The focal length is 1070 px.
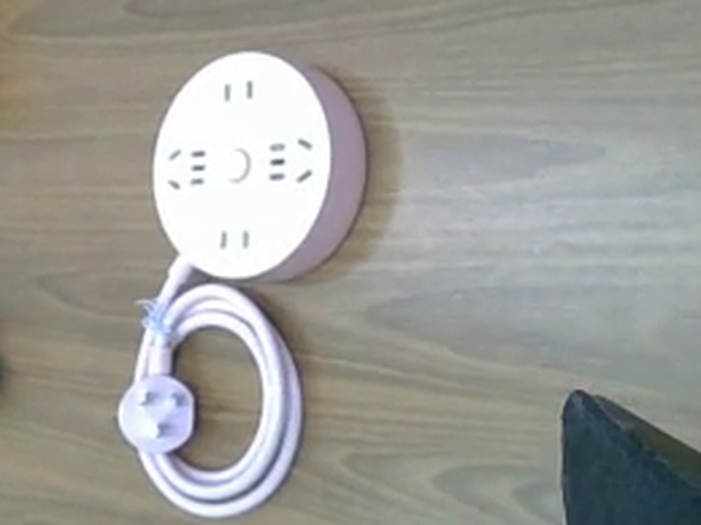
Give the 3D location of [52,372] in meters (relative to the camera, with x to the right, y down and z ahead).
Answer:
(-0.162, 0.060, 0.573)

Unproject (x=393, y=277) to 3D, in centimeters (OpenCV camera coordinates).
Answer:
(1.8, 0.6, 45.8)

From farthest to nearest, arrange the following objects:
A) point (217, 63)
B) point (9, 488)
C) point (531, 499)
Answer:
point (9, 488) > point (217, 63) > point (531, 499)

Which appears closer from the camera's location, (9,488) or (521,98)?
(521,98)

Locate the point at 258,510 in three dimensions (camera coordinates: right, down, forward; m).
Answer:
(-0.043, 0.114, 0.491)

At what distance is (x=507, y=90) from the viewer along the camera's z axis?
17.03 inches

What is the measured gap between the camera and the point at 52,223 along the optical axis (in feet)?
1.898

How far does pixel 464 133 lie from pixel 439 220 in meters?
0.037

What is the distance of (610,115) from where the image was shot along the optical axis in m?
0.409

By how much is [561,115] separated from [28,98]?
1.042ft

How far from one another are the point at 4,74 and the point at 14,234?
0.093 meters

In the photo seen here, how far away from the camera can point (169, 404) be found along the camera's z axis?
0.497 meters

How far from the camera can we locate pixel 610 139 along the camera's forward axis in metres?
0.408

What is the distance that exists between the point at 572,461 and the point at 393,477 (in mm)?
313

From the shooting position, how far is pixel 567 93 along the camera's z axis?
0.419 metres

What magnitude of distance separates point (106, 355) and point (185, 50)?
0.162m

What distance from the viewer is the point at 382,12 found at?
467 mm

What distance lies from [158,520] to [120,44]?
24.5 centimetres

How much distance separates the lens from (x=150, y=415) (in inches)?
19.44

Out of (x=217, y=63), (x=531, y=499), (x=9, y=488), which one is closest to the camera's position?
(x=531, y=499)

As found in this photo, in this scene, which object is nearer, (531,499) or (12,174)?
(531,499)

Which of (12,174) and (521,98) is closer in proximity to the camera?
(521,98)

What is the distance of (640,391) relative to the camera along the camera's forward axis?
39.7 cm
